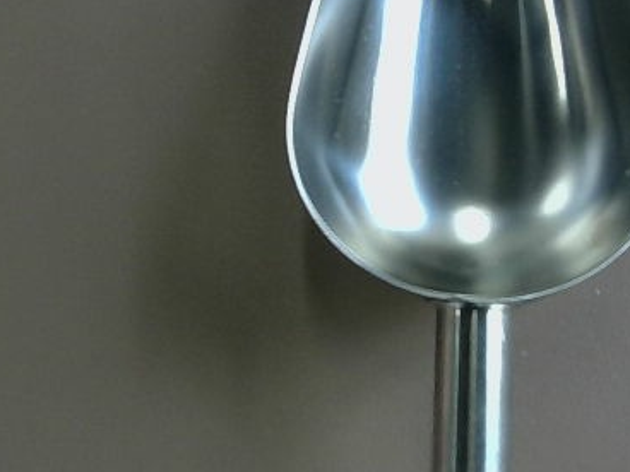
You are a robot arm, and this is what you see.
estimated depth of pixel (64, 161):
25.3 cm.
range pixel (216, 431) to pixel (108, 41):
12.6 cm.
pixel (108, 41) depth (from camera):
25.3 cm.
lens-to-pixel (29, 233) distance:
25.4 cm.
depth to pixel (158, 334):
24.5 cm.
